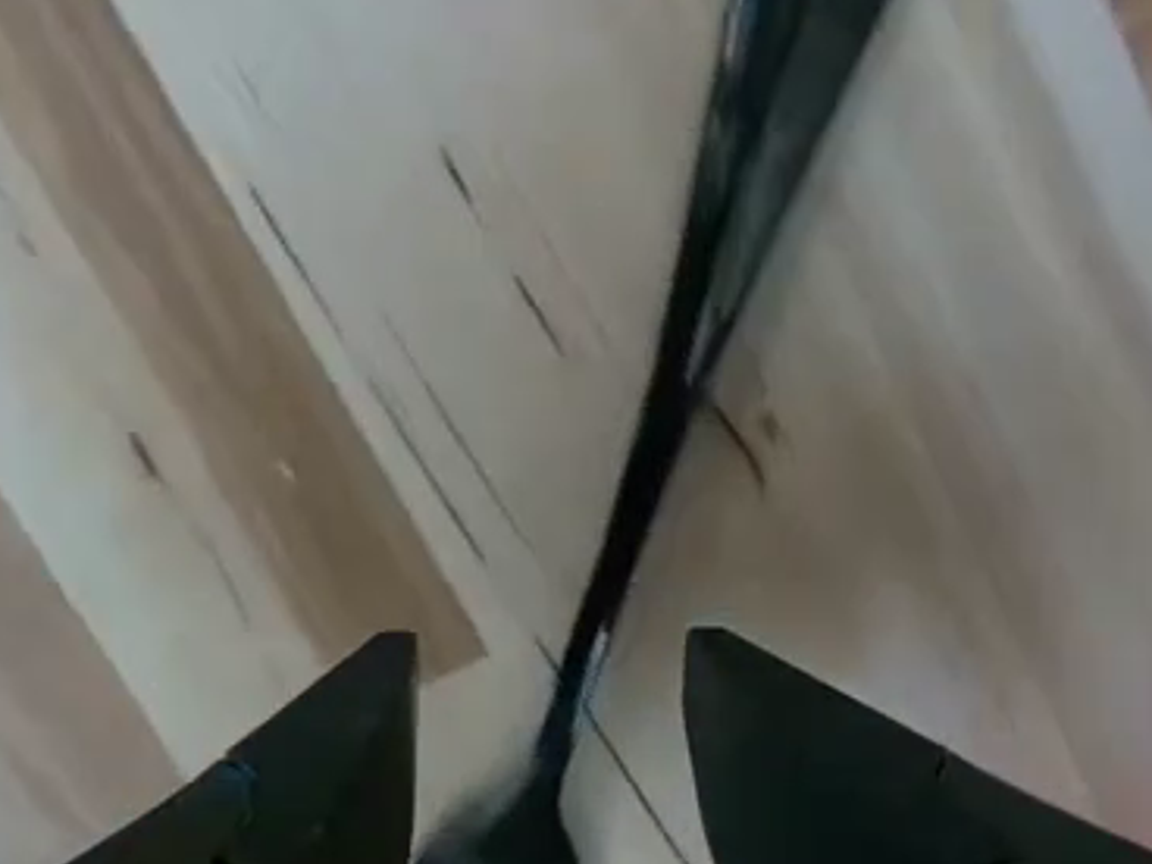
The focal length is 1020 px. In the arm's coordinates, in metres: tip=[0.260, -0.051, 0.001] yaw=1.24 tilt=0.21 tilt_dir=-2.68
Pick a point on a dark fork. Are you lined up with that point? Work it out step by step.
Dark fork: pixel (665, 468)
Spot straight below the gripper: (568, 635)
Error right in the picture ≈ 0.011 m
Error up in the picture ≈ 0.021 m
Picture right, in the arm's axes = (cos(yaw), sin(yaw)) = (cos(1.24), sin(1.24)) = (0.325, 0.946)
Picture up, in the arm's axes = (-sin(yaw), cos(yaw)) = (-0.946, 0.325)
Move = error right × picture right + error up × picture up = 0.011 × (0.325, 0.946) + 0.021 × (-0.946, 0.325) = (-0.016, 0.017) m
New position = tip + move = (0.260, -0.051) + (-0.016, 0.017) = (0.244, -0.034) m
Distance to move = √((-0.016)² + 0.017²) = 0.023 m
Lined up (within 0.02 m)? 0.023 ≥ 0.02, so no
